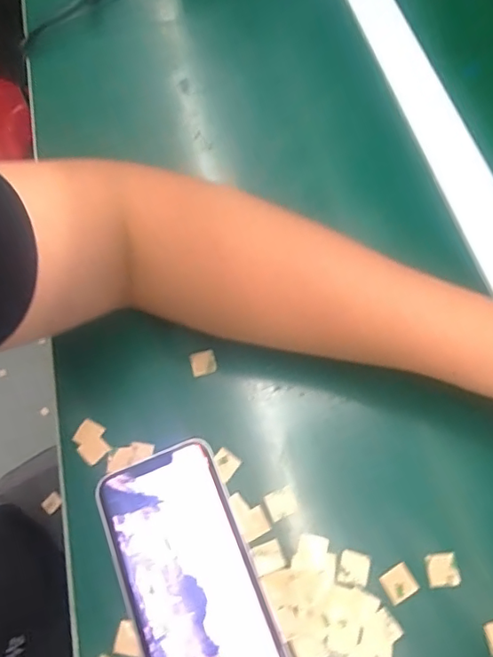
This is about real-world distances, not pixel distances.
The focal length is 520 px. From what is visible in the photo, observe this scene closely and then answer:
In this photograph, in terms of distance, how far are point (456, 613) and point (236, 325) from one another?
0.20 meters

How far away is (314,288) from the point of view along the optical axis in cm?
27.8

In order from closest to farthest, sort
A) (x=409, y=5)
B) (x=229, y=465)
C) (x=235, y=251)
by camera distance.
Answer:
(x=235, y=251) < (x=229, y=465) < (x=409, y=5)

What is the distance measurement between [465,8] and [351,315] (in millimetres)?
1339

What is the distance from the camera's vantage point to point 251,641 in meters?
0.27

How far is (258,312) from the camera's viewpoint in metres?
0.29

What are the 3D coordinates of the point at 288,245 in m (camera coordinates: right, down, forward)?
(0.022, -0.045, 0.280)

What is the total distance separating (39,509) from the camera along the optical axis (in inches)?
19.17

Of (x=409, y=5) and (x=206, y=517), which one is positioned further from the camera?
(x=409, y=5)

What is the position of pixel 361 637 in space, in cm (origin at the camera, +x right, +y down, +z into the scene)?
(6.0, 16.1, 27.1)

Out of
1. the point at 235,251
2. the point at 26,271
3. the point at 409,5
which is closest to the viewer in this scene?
the point at 26,271

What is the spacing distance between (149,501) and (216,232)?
0.16 meters

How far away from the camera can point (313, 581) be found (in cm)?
28.3

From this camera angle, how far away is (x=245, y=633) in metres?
0.27

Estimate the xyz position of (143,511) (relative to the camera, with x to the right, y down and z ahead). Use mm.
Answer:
(-59, 105, 297)

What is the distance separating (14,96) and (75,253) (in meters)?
0.91

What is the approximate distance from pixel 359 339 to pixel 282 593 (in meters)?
0.14

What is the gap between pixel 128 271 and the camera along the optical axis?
279 mm

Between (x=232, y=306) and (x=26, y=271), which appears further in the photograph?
(x=232, y=306)

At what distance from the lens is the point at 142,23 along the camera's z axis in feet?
1.59

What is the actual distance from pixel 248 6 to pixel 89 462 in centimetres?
41.8

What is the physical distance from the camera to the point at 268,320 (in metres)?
0.29
